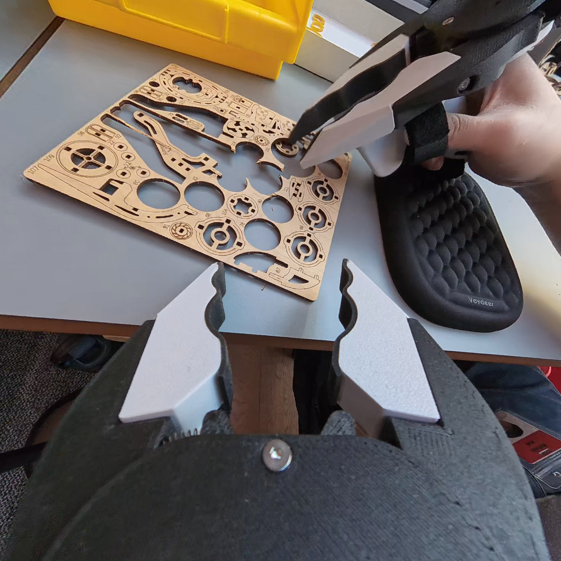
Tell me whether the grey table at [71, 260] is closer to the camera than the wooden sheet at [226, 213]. yes
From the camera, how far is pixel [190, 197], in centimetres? about 17.3 cm
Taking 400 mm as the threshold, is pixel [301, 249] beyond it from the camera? no
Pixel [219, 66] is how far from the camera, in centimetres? about 24.2 cm
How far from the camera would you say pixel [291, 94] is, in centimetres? about 25.8 cm
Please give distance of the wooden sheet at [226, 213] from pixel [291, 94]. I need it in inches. about 7.1 in
